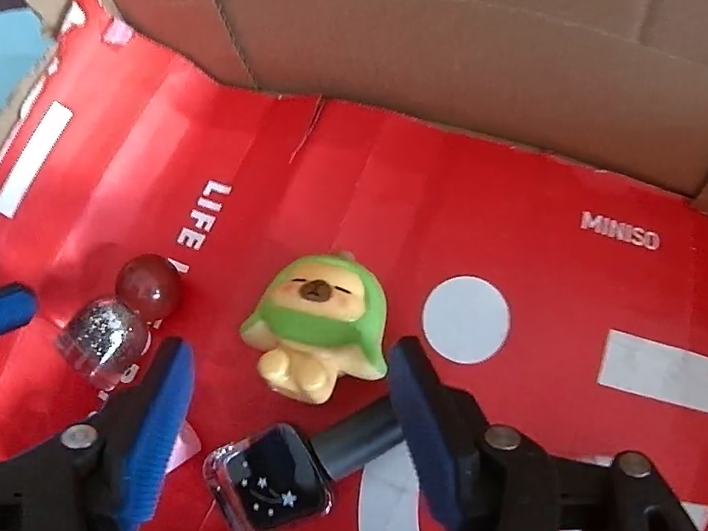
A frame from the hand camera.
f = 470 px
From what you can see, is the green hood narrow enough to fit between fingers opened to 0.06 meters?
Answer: Yep
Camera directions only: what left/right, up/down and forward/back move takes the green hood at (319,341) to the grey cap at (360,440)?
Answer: 0.01 meters right, 0.03 meters down, 0.00 meters back
